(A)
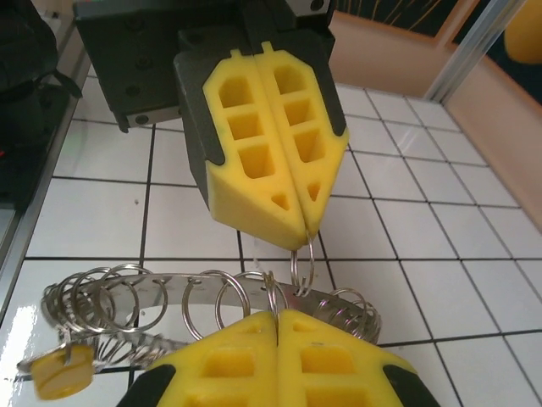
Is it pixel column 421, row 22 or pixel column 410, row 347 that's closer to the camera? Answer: Pixel column 410, row 347 is closer.
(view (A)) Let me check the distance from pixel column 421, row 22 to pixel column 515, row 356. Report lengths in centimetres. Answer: Approximately 61.3 centimeters.
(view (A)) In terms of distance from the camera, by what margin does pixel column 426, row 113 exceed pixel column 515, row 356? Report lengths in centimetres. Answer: That's about 33.2 centimeters.
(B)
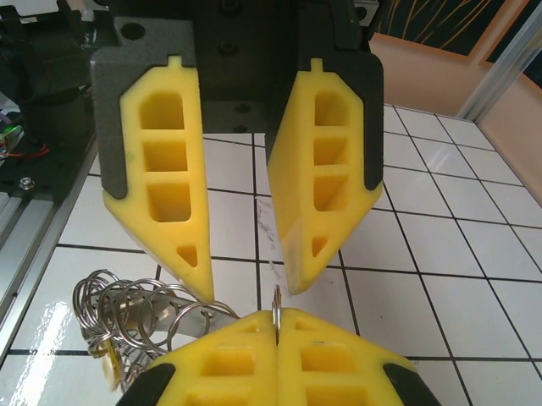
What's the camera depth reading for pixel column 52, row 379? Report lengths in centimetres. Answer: About 24.9 centimeters.
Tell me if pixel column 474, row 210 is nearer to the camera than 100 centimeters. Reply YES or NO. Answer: YES
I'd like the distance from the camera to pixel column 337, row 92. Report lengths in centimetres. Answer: I'd estimate 9.7 centimeters.
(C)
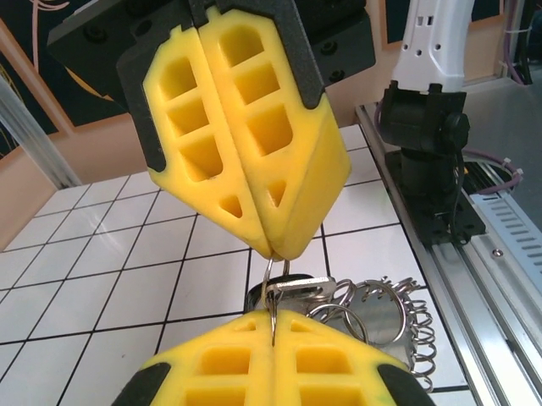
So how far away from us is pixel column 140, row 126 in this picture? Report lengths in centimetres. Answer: It's 9.0 centimeters away.
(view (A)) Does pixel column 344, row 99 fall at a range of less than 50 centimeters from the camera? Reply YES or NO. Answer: NO
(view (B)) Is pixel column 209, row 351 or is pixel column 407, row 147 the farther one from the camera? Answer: pixel column 407, row 147
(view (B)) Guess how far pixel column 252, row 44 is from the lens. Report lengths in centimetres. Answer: Approximately 11.0 centimeters.
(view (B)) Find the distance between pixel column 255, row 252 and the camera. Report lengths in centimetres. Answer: That's 36.9 centimeters.
